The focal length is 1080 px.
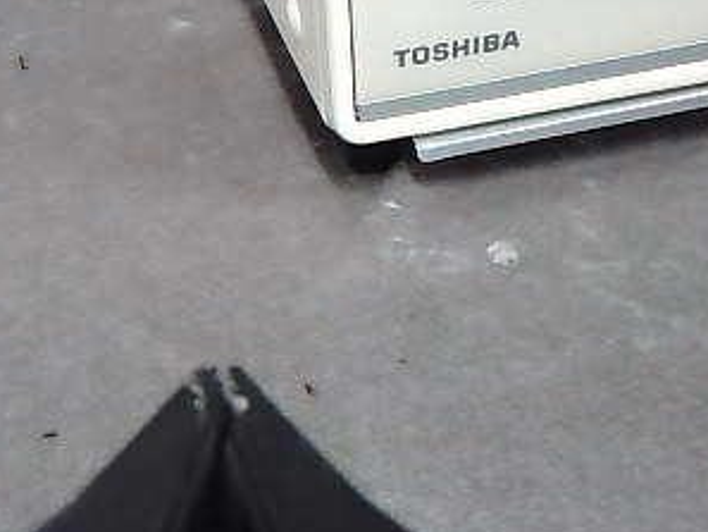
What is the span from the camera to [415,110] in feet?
1.177

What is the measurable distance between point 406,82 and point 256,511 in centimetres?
27.2

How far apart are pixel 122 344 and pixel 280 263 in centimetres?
5.9

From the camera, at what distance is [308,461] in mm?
105

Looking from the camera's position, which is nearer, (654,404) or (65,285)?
(654,404)

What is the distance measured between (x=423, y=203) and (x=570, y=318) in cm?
7.3

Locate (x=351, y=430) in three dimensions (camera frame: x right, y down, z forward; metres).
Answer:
(-0.001, 0.044, 0.294)

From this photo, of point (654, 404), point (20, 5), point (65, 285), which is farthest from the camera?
point (20, 5)

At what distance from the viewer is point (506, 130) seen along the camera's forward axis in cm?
37.2

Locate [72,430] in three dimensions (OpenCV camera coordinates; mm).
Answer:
(-78, 46, 297)

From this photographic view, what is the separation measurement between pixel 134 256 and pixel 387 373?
102 mm

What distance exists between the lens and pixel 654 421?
293 millimetres

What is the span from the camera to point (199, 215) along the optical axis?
377 millimetres

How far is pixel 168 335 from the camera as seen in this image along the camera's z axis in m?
0.327

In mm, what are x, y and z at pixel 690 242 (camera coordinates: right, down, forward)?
(103, -8, 352)

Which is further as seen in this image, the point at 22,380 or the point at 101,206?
the point at 101,206

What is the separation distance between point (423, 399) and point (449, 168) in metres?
0.117

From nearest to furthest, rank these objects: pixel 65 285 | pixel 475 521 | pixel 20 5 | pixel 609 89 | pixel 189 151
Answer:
pixel 475 521
pixel 65 285
pixel 609 89
pixel 189 151
pixel 20 5

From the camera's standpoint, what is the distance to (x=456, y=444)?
0.289m

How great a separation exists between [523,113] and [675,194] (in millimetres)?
56

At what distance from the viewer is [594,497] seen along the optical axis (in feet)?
0.898

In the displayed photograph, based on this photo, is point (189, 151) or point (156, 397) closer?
point (156, 397)

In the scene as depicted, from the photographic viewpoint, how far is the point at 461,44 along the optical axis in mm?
351
